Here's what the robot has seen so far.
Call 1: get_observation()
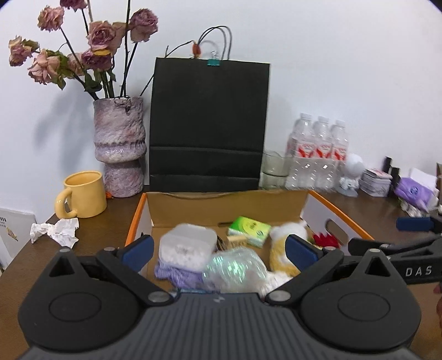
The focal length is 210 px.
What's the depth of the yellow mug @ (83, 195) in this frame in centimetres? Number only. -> 35.0
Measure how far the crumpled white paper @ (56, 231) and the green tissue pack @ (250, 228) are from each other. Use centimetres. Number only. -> 36.0
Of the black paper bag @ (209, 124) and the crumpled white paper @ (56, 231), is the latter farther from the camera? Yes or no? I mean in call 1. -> no
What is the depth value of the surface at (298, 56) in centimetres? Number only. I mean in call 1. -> 46.7
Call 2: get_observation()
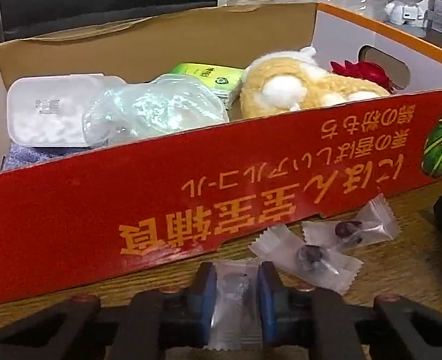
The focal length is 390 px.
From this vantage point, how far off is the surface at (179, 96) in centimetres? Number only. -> 18.3
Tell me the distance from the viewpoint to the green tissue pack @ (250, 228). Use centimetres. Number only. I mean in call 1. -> 34.8
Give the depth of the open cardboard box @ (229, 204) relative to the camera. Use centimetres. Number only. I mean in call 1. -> 36.9
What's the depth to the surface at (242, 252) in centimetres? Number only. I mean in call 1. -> 22.4
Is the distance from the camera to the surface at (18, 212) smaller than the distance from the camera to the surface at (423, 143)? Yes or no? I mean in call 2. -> yes
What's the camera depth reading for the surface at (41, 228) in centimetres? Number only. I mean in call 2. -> 14.3
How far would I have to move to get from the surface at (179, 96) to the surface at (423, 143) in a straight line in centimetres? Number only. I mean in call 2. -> 13.6
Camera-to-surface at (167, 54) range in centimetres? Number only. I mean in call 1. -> 44.2
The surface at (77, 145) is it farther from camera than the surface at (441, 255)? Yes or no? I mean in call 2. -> yes
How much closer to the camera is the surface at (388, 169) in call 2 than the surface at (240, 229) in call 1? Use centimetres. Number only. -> 14.6
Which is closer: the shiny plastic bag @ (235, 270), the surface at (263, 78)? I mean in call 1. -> shiny plastic bag @ (235, 270)
